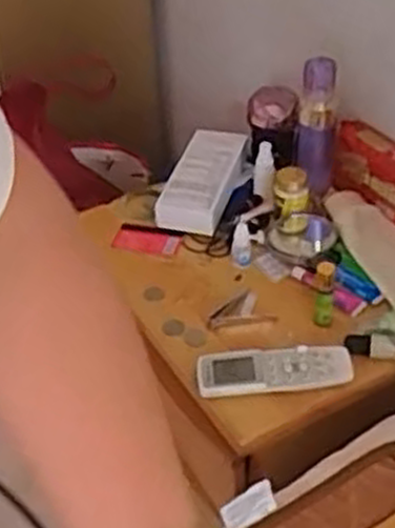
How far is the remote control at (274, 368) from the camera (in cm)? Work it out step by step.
Edge pixels: (196, 376), (352, 363)
Actual size parallel to the image plane ≈ 16.2 cm
Apparent size = sqrt((352 - 196)^2 + (376 - 363)^2) = 157 px
Focal length ≈ 830 px
Depth = focal length * actual size / apparent size = 830 * 16.2 / 157 = 85.6 cm
